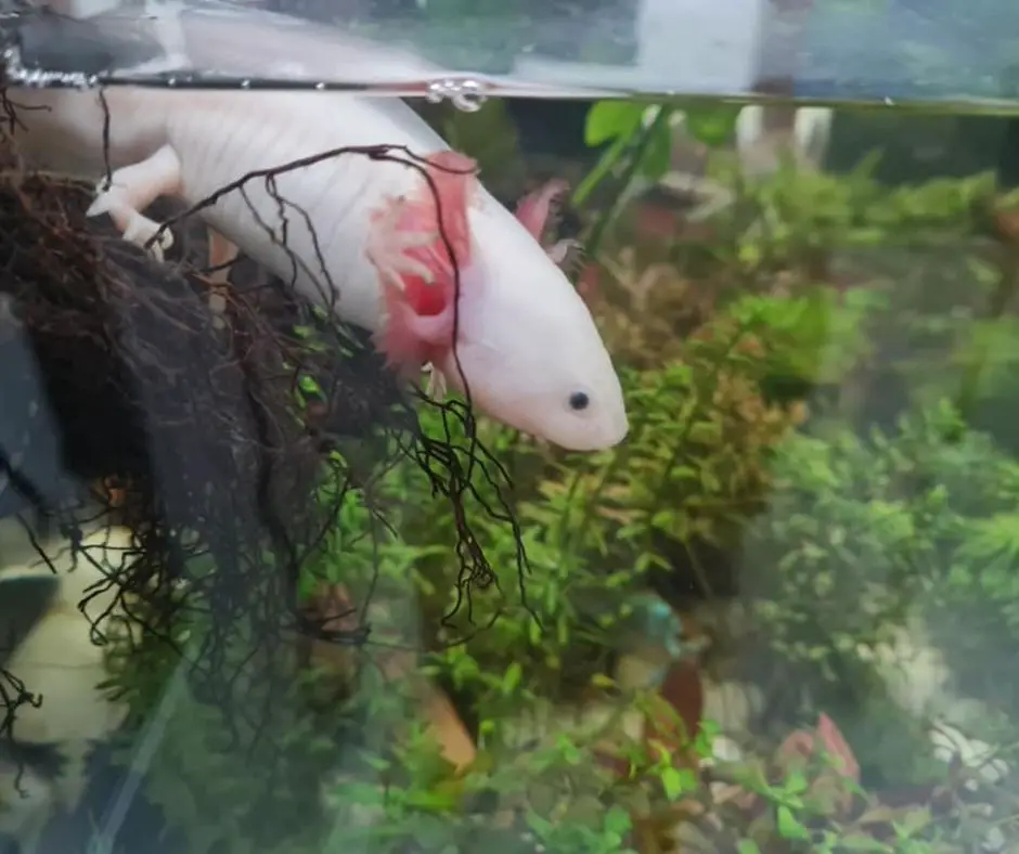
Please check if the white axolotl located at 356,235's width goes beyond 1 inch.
Yes.
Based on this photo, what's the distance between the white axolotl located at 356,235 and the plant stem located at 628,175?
3.8 inches.
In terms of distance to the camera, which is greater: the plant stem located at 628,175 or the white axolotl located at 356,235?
The plant stem.
